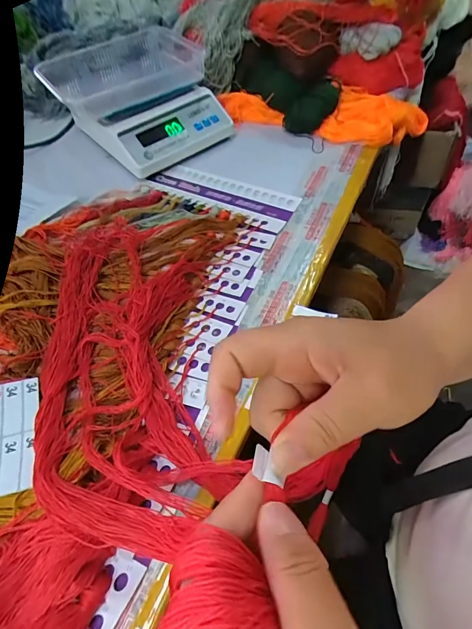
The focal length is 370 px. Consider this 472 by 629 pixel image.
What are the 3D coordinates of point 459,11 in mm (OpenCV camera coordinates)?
(435, -588, 727)

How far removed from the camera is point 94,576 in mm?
280

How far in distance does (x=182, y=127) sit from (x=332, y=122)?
0.789 feet

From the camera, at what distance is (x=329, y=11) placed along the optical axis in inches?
23.98

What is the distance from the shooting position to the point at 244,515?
156 mm

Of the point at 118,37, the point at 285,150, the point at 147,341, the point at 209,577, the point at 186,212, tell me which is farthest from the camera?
the point at 118,37

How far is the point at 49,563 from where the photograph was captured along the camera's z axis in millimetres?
271

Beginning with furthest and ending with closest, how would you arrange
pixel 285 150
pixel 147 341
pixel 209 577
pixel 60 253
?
pixel 285 150
pixel 60 253
pixel 147 341
pixel 209 577

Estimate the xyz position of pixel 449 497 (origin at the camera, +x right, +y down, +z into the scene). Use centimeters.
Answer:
(17.2, 14.8, 30.2)

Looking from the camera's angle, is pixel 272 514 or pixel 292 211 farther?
pixel 292 211

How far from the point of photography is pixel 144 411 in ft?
1.132

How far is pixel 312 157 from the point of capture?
0.594 meters

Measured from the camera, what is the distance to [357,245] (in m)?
0.809

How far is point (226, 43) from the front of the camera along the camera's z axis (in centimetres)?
63.1

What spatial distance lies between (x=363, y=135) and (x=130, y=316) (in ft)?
1.526

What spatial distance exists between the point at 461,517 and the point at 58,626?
30.2 centimetres

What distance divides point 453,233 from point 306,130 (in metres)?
0.838

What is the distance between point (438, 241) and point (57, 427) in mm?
1300

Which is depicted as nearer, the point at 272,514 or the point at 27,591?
the point at 272,514

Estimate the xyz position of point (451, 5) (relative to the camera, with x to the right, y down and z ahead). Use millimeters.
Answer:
(399, -572, 693)

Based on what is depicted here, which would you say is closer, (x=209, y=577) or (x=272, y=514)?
(x=209, y=577)

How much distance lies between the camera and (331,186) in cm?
55.1

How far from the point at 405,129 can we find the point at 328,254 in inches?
12.04
